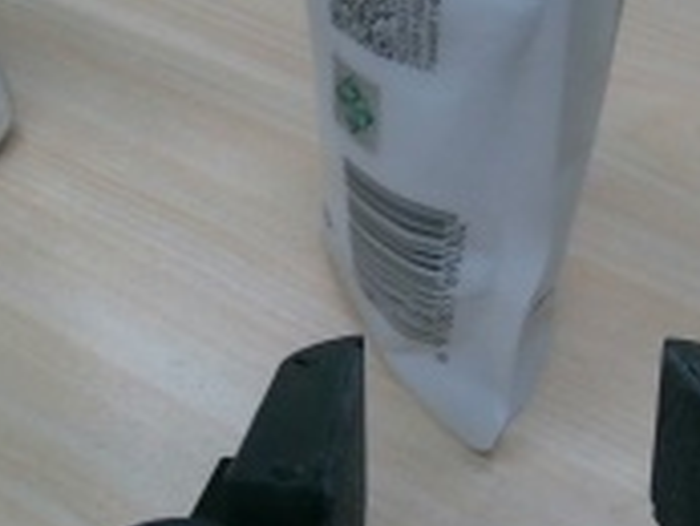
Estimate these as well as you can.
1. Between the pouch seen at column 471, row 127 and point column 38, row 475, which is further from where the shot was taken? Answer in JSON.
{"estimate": "point column 38, row 475"}
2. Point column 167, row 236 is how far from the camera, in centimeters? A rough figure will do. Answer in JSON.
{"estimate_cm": 20}
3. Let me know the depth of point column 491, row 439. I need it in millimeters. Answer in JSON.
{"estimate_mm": 157}
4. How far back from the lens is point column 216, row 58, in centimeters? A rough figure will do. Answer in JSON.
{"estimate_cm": 26}
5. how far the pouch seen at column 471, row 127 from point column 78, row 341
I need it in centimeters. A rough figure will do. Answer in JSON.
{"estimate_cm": 10}
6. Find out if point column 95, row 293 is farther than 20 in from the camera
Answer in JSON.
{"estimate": false}
